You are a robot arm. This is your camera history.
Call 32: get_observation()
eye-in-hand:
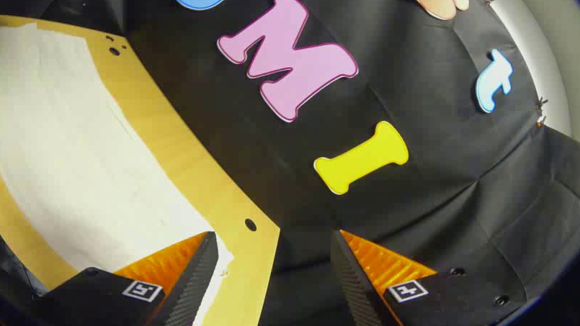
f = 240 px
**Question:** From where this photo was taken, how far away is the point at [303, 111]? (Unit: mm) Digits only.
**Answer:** 703

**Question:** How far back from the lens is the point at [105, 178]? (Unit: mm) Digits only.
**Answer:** 361

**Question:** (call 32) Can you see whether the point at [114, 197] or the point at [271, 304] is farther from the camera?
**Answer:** point at [271, 304]

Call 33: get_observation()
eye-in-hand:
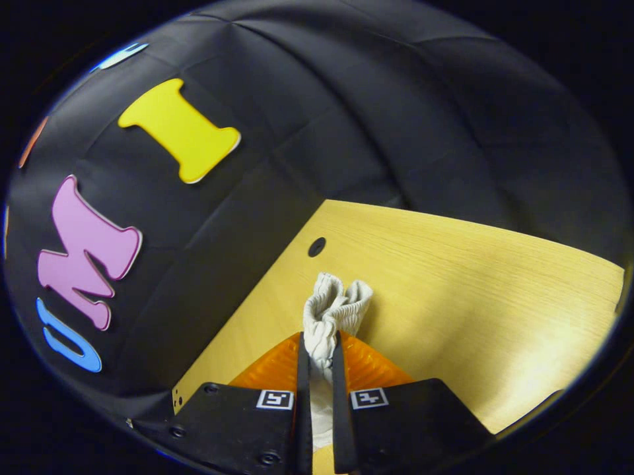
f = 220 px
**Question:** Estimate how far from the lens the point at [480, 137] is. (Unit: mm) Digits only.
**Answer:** 374

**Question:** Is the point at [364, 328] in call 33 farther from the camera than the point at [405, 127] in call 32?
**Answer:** No.

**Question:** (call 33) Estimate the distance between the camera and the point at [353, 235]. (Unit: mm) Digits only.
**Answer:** 426

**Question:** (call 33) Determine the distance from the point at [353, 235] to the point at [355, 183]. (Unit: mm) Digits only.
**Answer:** 279

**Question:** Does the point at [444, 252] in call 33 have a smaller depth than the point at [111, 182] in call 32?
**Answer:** Yes.

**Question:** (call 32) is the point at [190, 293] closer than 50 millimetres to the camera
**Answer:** No.

